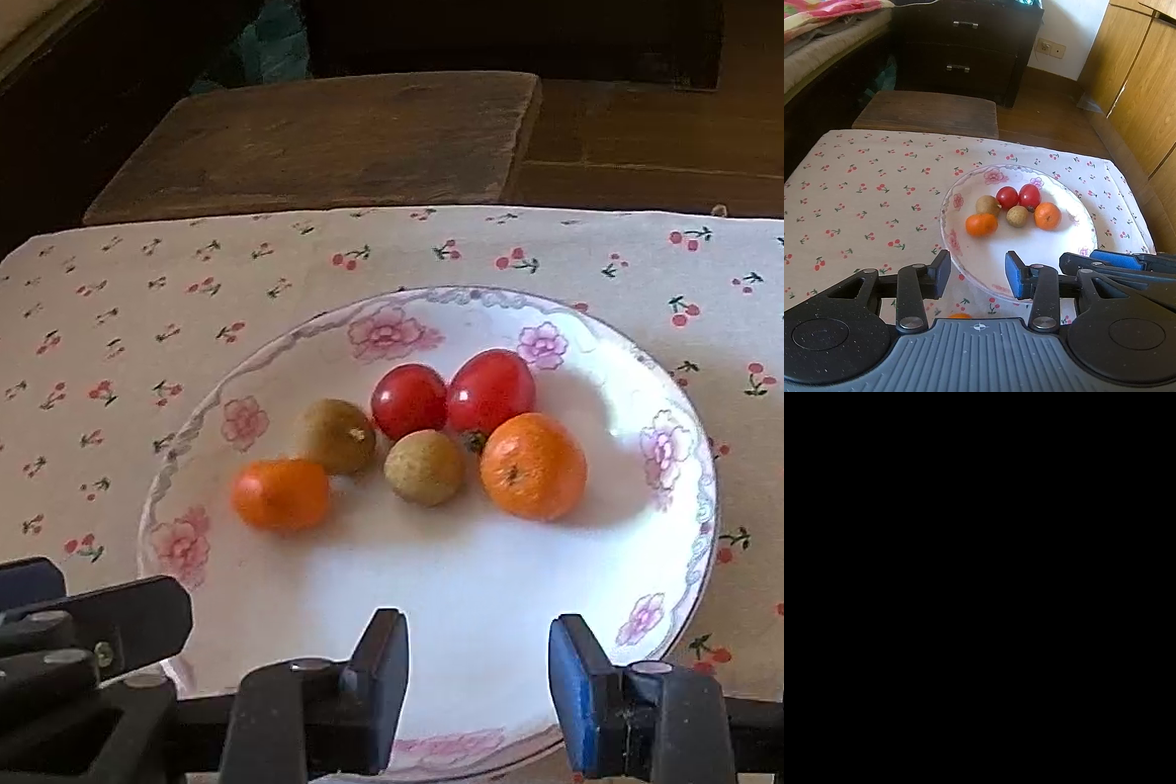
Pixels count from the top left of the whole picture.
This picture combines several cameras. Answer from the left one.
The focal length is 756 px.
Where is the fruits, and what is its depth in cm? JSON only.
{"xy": [413, 445], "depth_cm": 25.0}
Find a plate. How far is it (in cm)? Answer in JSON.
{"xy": [468, 663], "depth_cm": 22.3}
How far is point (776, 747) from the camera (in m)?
0.09
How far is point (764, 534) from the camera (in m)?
0.24
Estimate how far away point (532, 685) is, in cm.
21.3
